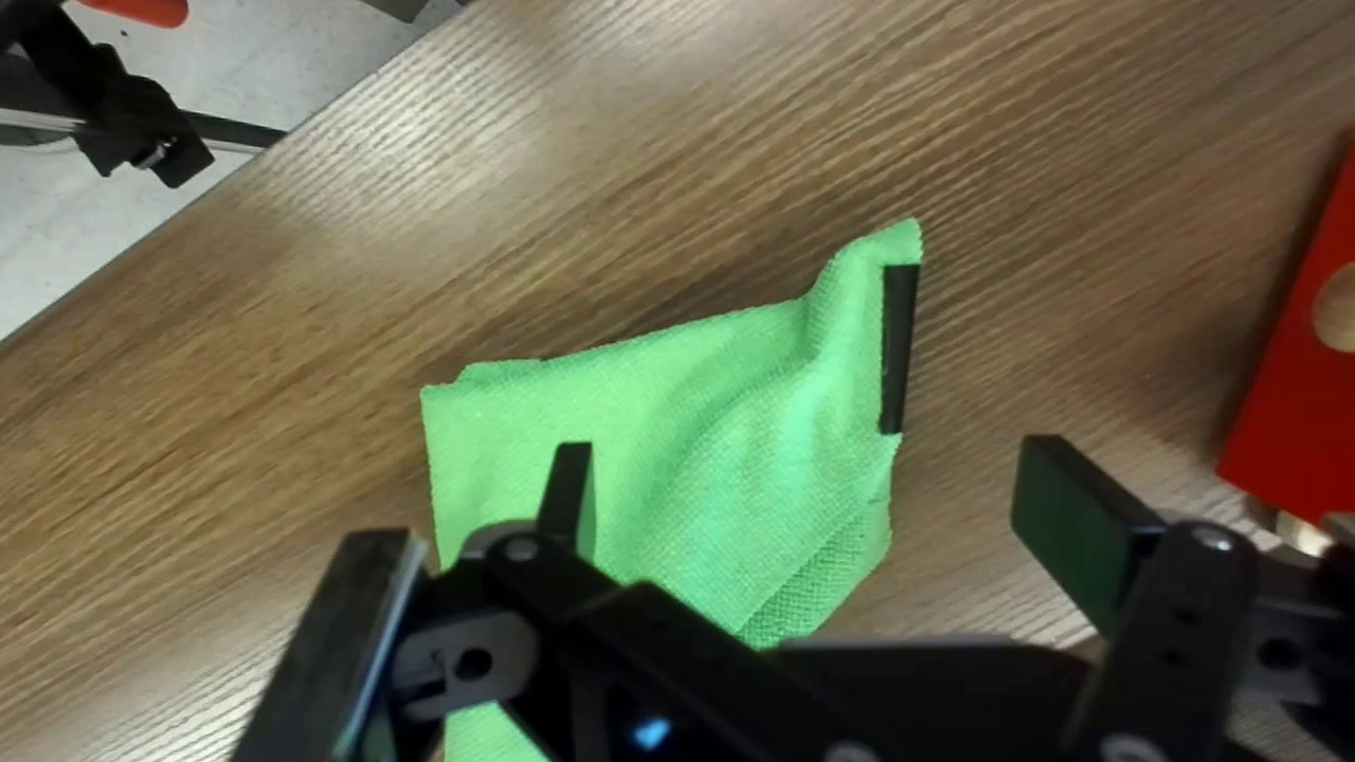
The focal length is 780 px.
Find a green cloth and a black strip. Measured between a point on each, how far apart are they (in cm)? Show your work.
Green cloth: at (689, 433), depth ≈ 25.1 cm
Black strip: at (900, 349), depth ≈ 23.8 cm
Offset across the image ≈ 7.0 cm
Depth offset = 25.1 − 23.8 = 1.3 cm
Distance = √(offset across the image² + depth offset²) = √(7.0² + 1.3²) = 7.1 cm
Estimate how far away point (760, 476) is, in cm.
24.9
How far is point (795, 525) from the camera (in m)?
0.25
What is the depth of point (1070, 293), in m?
0.24
